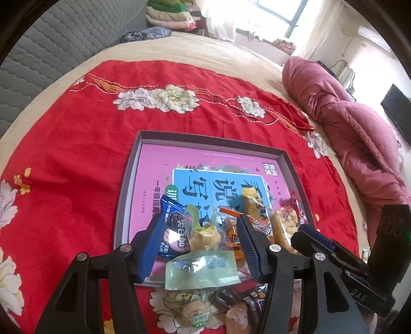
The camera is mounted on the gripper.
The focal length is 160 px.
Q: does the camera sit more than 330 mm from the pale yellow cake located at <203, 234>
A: no
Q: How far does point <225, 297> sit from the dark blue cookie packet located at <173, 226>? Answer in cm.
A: That's roughly 11.0 cm.
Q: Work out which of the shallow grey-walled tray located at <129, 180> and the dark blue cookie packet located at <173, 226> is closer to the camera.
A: That's the dark blue cookie packet.
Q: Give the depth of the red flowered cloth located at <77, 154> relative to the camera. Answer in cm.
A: Depth: 19.8 cm.
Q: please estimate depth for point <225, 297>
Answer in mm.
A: I'd say 147 mm.
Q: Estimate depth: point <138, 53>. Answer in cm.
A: That's 51.7 cm.
